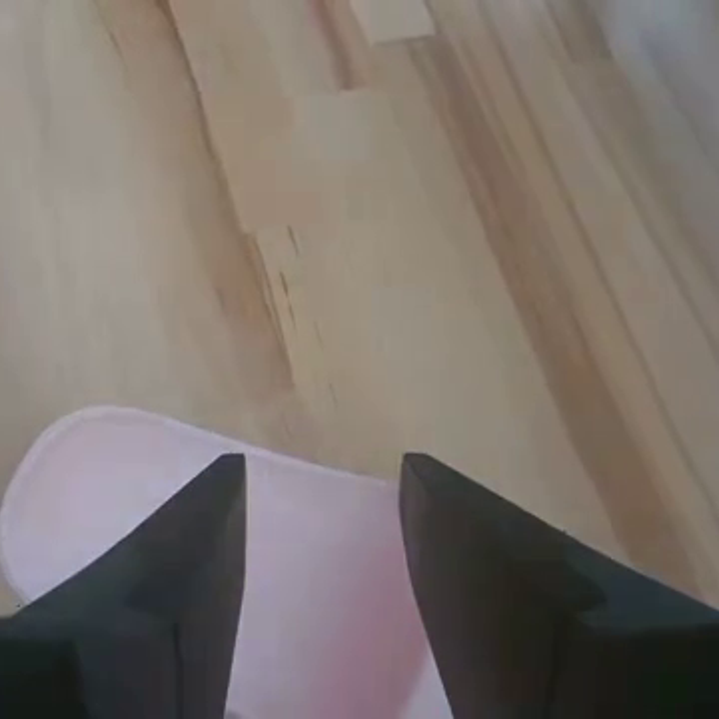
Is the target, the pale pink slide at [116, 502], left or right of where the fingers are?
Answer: Left, as far as I can tell.
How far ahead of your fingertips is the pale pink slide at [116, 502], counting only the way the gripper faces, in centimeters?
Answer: The pale pink slide at [116, 502] is 9.1 cm ahead.
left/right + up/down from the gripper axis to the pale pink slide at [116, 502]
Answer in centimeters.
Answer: The in-plane displacement from the gripper axis to the pale pink slide at [116, 502] amounts to 6.3 cm left and 6.4 cm down.
